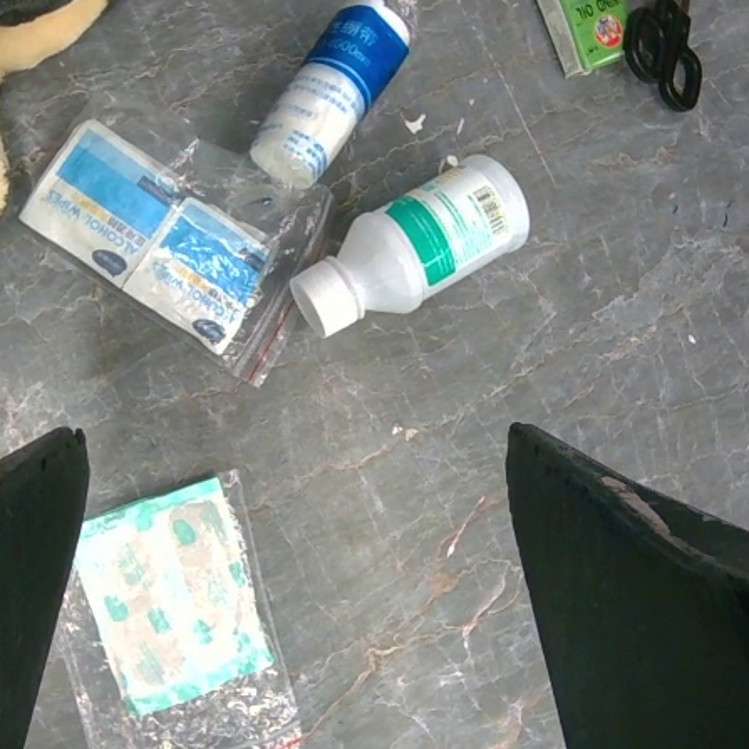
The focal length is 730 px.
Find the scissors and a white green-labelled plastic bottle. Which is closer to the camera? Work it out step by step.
Scissors: at (659, 54), depth ~ 34.7 cm
White green-labelled plastic bottle: at (423, 242), depth ~ 29.0 cm
Depths: 29.0 < 34.7
Closer to the camera: white green-labelled plastic bottle
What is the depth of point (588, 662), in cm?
10.5
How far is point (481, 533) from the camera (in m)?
0.348
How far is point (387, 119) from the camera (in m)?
0.333
